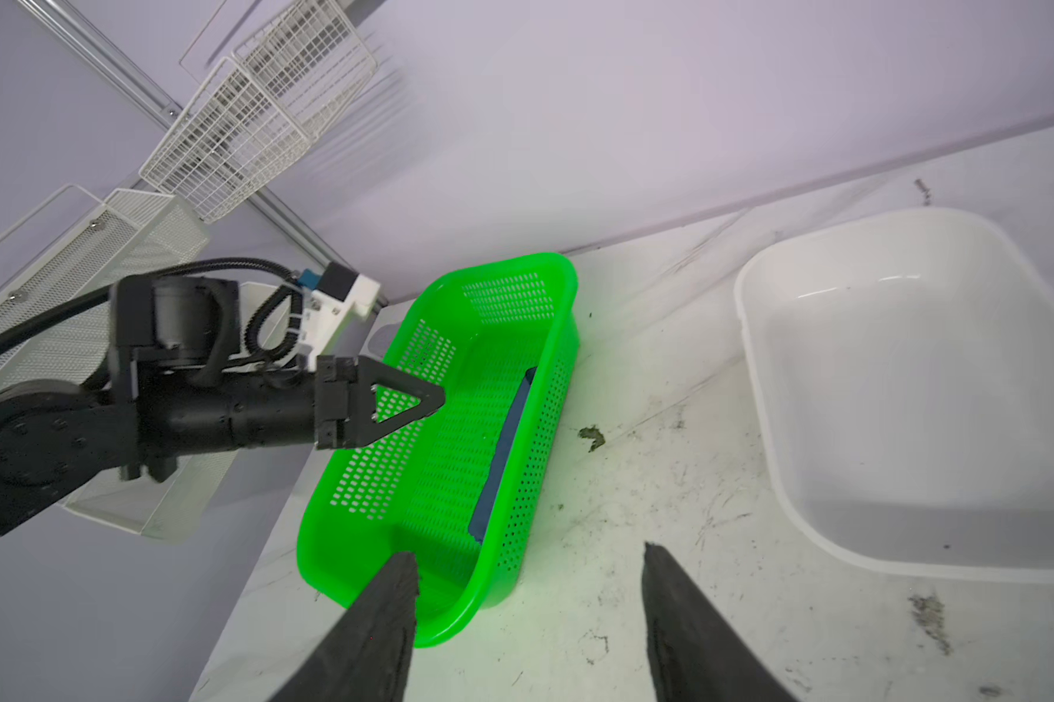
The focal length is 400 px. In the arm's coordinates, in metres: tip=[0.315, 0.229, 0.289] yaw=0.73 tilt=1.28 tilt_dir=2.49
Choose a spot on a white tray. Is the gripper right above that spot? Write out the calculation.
White tray: pixel (913, 428)
Where the gripper would land: (735, 675)
Offset right in the image ≈ 0.166 m
Offset up in the image ≈ 0.123 m
Image right, in the arm's axes = (cos(yaw), sin(yaw)) = (cos(0.73), sin(0.73)) = (0.745, 0.667)
Image up, in the arm's axes = (-sin(yaw), cos(yaw)) = (-0.667, 0.745)
Move = offset right × image right + offset up × image up = 0.166 × (0.745, 0.667) + 0.123 × (-0.667, 0.745) = (0.042, 0.202) m
Goal = tip + move = (0.315, 0.229) + (0.042, 0.202) = (0.357, 0.431) m
Distance to move = √(0.042² + 0.202²) = 0.206 m
Lined up (within 0.02 m)? 0.206 ≥ 0.02, so no
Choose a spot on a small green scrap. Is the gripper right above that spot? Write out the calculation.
Small green scrap: pixel (592, 435)
Where the gripper would land: (735, 675)
Offset right in the image ≈ -0.073 m
Offset up in the image ≈ 0.190 m
Image right, in the arm's axes = (cos(yaw), sin(yaw)) = (cos(0.73), sin(0.73)) = (0.745, 0.667)
Image up, in the arm's axes = (-sin(yaw), cos(yaw)) = (-0.667, 0.745)
Move = offset right × image right + offset up × image up = -0.073 × (0.745, 0.667) + 0.190 × (-0.667, 0.745) = (-0.181, 0.093) m
Goal = tip + move = (0.315, 0.229) + (-0.181, 0.093) = (0.134, 0.322) m
Distance to move = √((-0.181)² + 0.093²) = 0.203 m
Lined up (within 0.02 m)? 0.203 ≥ 0.02, so no
